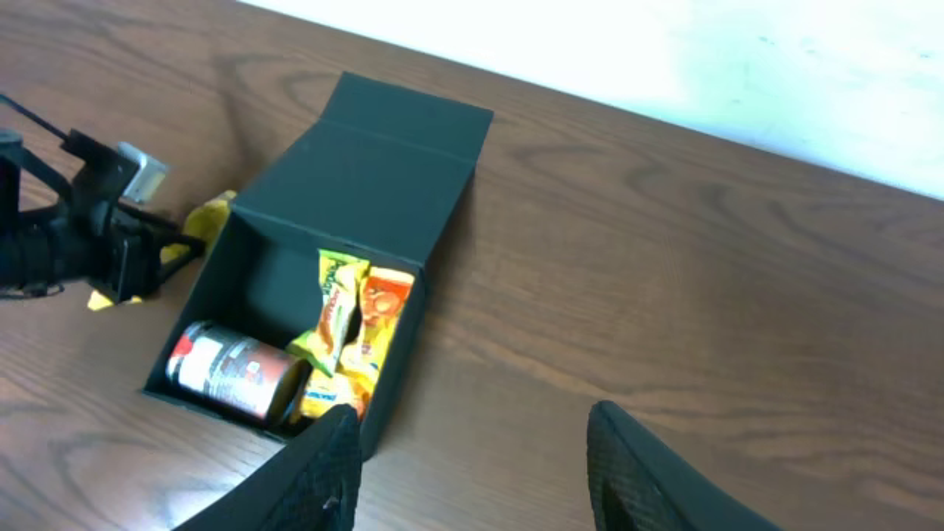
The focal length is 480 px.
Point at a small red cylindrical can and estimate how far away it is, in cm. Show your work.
Pixel: (224, 366)
Edge pixels: (177, 344), (294, 397)
Apparent size = √((294 − 177)² + (397 − 344)²) = 128 px
Real size ≈ 11.3 cm
Distance = focal length × real size ÷ apparent size = 480 × 11.3 ÷ 128 = 42.4 cm
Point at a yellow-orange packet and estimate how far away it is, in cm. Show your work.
Pixel: (316, 345)
Edge pixels: (310, 362), (344, 254)
Apparent size = √((344 − 310)² + (362 − 254)²) = 113 px
Real size ≈ 11.0 cm
Distance = focal length × real size ÷ apparent size = 480 × 11.0 ÷ 113 = 46.7 cm
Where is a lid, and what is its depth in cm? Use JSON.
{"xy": [365, 183], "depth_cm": 51.1}
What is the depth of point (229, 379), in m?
0.417
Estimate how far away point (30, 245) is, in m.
0.359
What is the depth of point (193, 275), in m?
0.522
